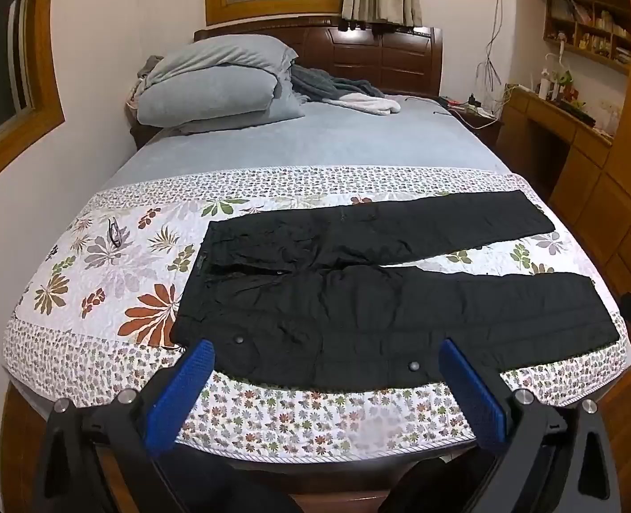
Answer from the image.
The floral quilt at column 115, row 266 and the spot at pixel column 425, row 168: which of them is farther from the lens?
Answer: Looks like the spot at pixel column 425, row 168.
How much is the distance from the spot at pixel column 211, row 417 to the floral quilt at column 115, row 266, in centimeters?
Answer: approx 43.4 cm
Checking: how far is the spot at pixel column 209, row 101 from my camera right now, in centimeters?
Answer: About 99.8 cm.
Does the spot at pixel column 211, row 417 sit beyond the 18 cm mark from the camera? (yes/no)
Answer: Yes.
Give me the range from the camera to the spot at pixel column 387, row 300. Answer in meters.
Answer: About 0.446 m from the camera.
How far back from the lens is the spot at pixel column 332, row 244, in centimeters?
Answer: About 52.2 cm from the camera.
